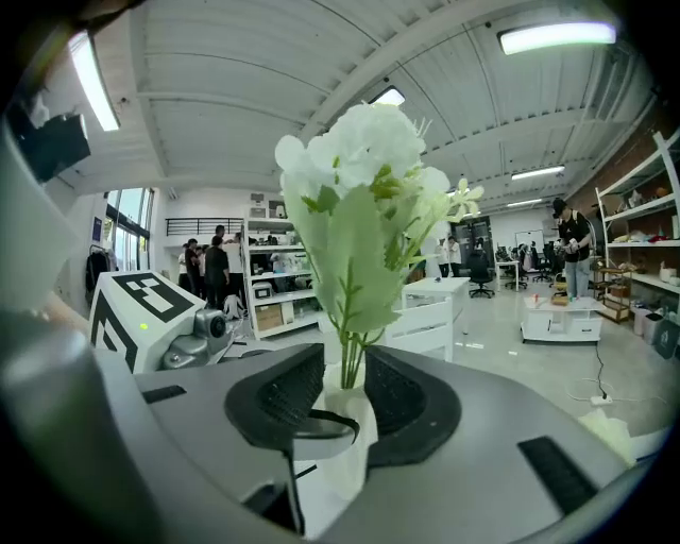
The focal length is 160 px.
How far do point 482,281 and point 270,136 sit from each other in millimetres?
4832

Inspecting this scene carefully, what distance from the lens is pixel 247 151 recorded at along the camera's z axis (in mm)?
1881

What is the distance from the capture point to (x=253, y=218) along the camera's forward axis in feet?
6.818

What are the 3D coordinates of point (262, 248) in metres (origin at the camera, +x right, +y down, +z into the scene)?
(-1.159, -0.273, 2.201)

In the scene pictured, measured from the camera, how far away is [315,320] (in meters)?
2.507

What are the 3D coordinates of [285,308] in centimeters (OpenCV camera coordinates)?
(-88.1, 64.9, 236.3)

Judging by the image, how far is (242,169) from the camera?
7.430 feet

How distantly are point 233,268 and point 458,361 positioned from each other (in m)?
3.639

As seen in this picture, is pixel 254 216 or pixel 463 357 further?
pixel 254 216

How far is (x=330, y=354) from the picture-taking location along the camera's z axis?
5.884 feet

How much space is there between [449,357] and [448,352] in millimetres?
35

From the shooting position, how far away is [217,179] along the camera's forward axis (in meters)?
2.127

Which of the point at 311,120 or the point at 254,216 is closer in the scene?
the point at 311,120

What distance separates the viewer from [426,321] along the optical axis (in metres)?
0.669

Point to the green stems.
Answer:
(351,367)

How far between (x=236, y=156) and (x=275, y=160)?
0.632 m

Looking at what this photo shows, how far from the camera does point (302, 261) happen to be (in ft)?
7.909

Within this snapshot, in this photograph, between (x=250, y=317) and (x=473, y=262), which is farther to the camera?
(x=473, y=262)
